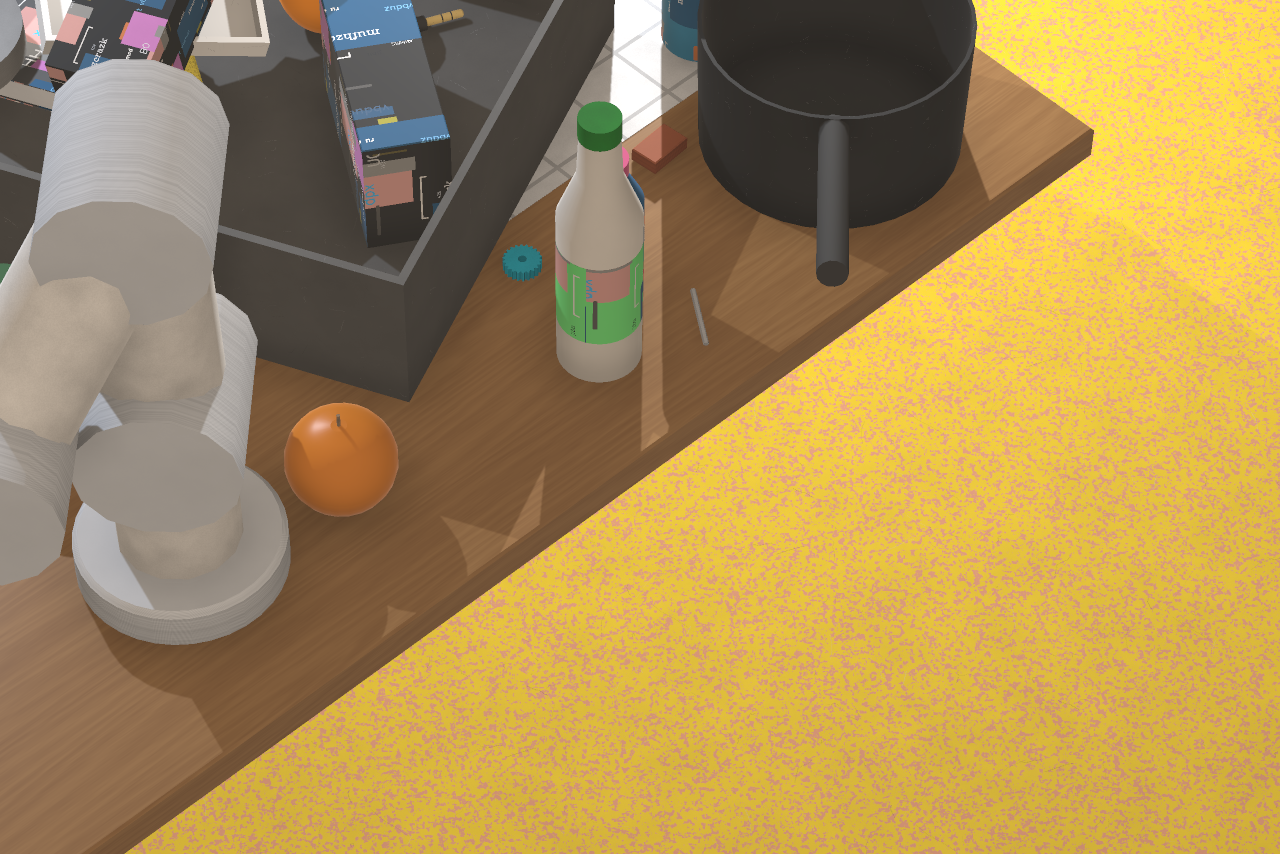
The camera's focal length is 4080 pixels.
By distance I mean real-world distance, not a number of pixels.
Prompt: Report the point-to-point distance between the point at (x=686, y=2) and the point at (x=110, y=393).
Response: 64 centimeters

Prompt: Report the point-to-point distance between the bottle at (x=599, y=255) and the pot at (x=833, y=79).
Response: 37 centimeters

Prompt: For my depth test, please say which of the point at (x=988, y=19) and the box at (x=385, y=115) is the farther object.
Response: the point at (x=988, y=19)

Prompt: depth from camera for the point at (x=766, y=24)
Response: 303 centimeters

